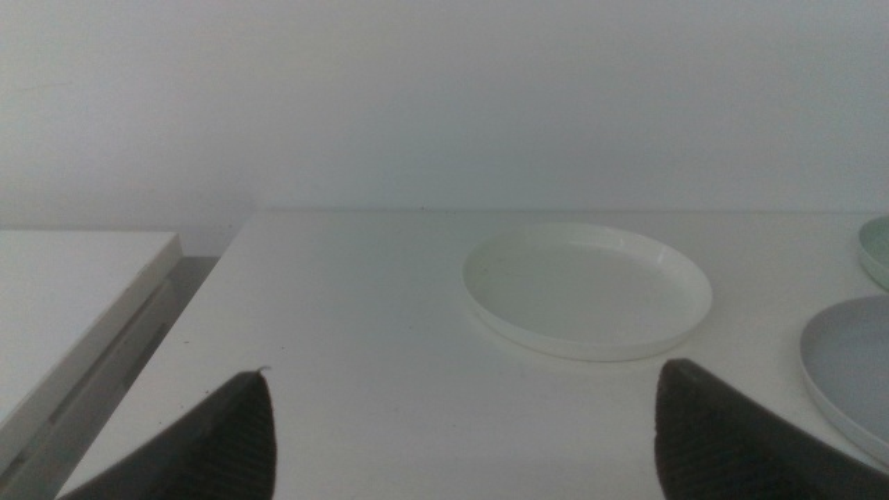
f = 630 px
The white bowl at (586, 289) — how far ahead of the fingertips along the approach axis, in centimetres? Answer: Roughly 34.3 cm ahead of the tips.
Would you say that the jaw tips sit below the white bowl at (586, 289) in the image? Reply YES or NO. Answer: YES.
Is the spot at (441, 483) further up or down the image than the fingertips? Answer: The spot at (441, 483) is further down in the image.
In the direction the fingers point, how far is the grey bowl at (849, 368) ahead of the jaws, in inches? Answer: Around 9.5 in to go.
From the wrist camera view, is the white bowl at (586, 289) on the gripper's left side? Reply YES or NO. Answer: NO.
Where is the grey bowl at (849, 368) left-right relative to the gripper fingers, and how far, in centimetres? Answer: Maybe 25.3 cm right.
